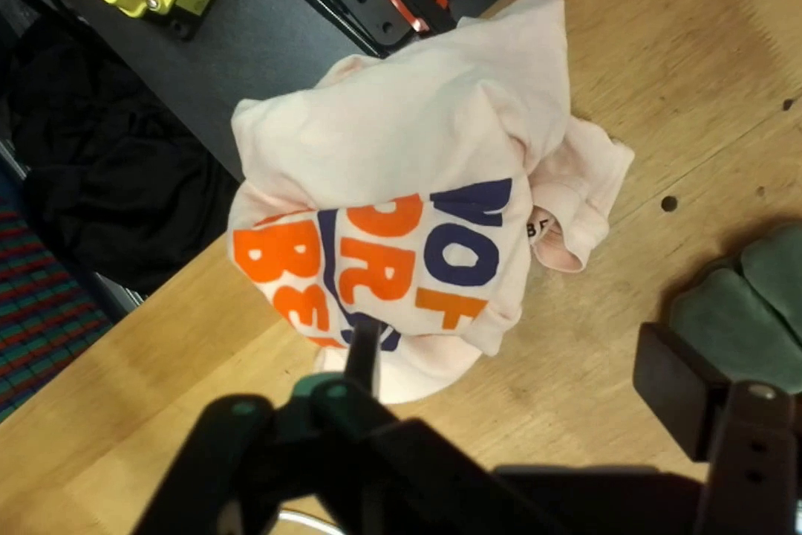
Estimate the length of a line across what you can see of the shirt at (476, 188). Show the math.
Actual size ≈ 20.7 cm
Edges: (252, 283), (607, 134)
Size in the image = √((607 − 252)² + (283 − 134)²) = 385 px
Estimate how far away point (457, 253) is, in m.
0.243
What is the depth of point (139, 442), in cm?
40.8
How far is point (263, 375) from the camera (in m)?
0.382
